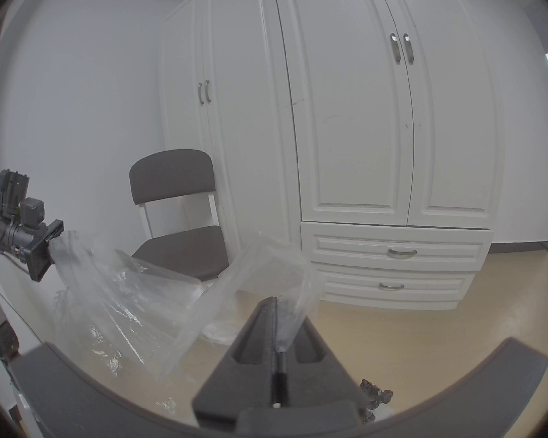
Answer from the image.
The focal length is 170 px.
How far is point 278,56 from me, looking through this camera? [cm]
45.2 centimetres
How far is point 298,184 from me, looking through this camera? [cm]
62.0 centimetres
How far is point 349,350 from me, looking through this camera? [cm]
53.1 centimetres
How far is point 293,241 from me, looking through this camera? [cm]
72.3 centimetres
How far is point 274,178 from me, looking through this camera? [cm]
65.1 centimetres
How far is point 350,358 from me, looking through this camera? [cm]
49.9 centimetres
